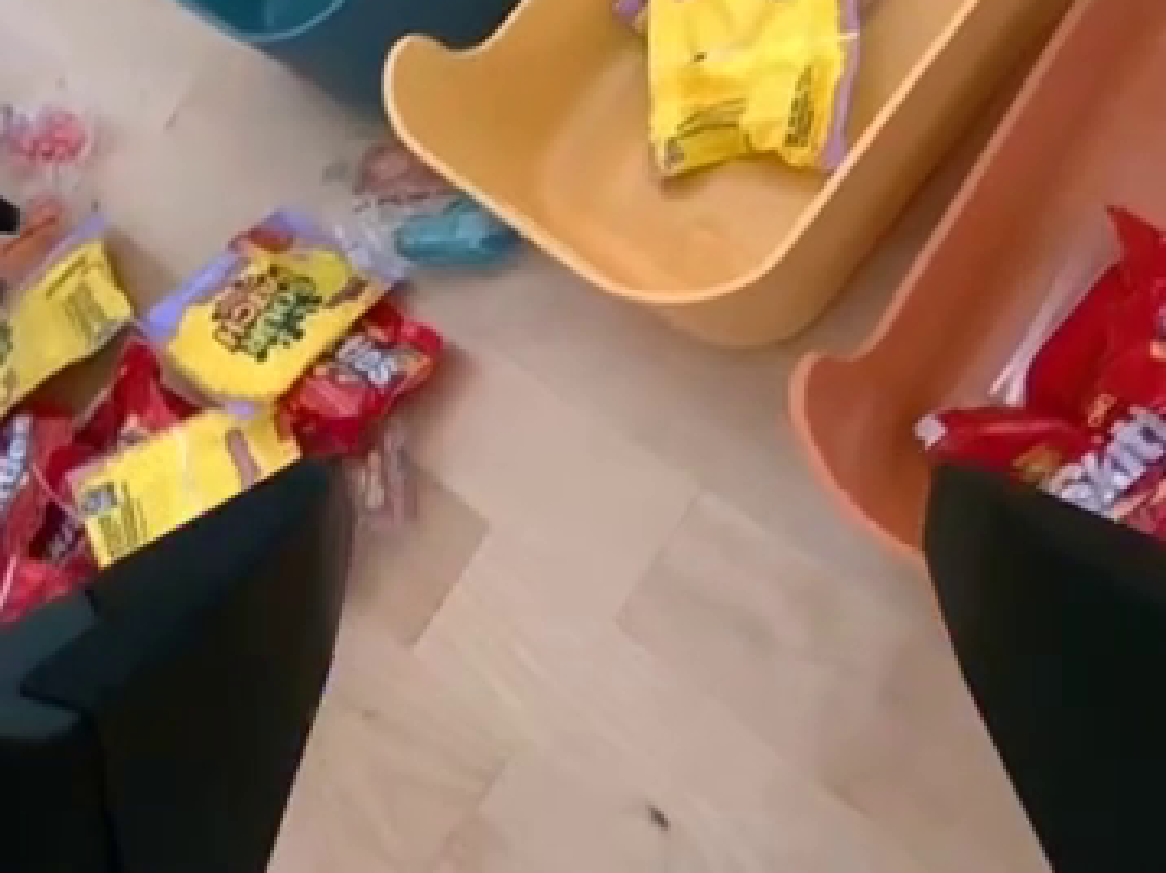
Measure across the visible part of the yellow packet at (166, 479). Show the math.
True span ≈ 7.2 cm
Edges: (85, 523), (274, 421)
Apparent span = √((274 - 85)² + (523 - 421)²) = 215 px
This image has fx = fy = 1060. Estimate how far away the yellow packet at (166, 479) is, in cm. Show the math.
Distance = focal length × true span / apparent span = 1060 × 7.2 / 215 = 35.5 cm
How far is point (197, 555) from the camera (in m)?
0.080
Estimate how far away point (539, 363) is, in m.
0.354
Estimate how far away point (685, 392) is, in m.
0.329
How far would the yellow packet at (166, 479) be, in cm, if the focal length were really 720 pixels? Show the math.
Distance = focal length × true span / apparent span = 720 × 7.2 / 215 = 24.1 cm
